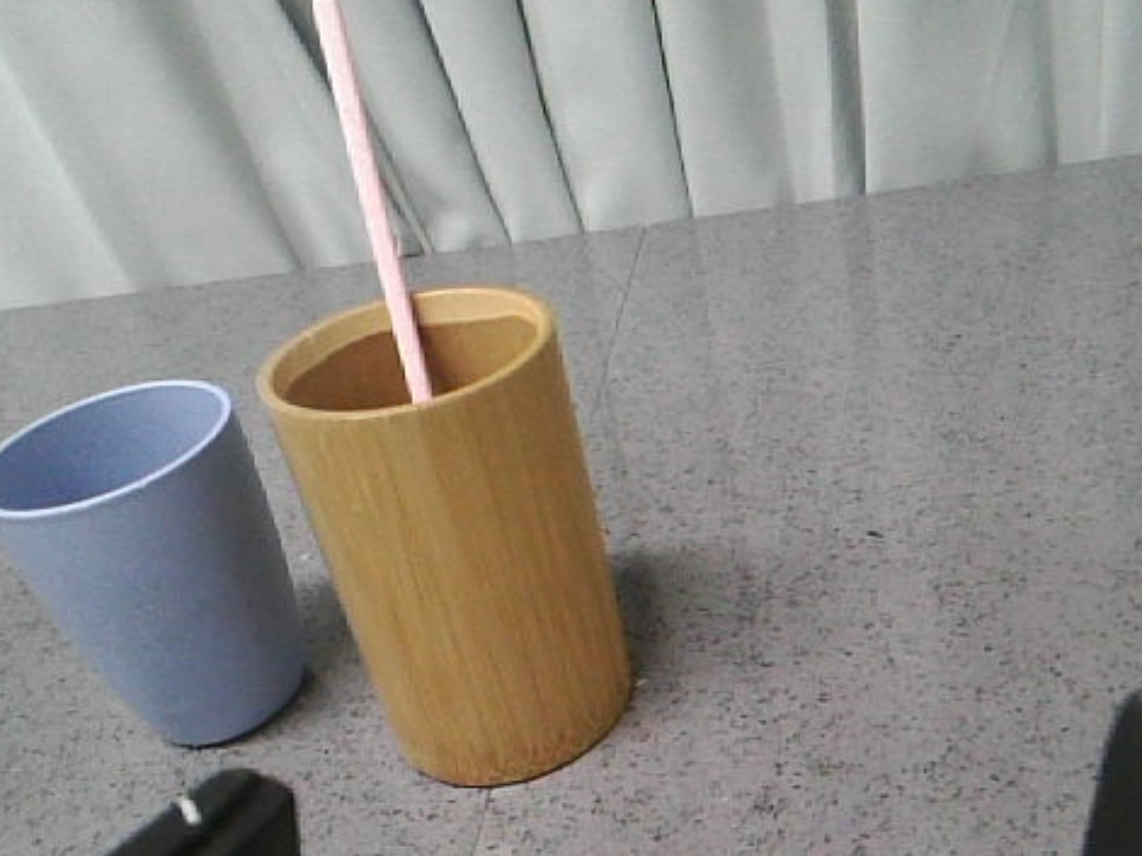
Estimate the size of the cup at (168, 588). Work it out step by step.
True size ≈ 12.2 cm
Edge pixels: (75, 402), (241, 734)
Apparent size = √((241 − 75)² + (734 − 402)²) = 371 px
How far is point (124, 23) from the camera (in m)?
0.71
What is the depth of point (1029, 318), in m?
0.57
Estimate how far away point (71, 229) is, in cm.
79.9
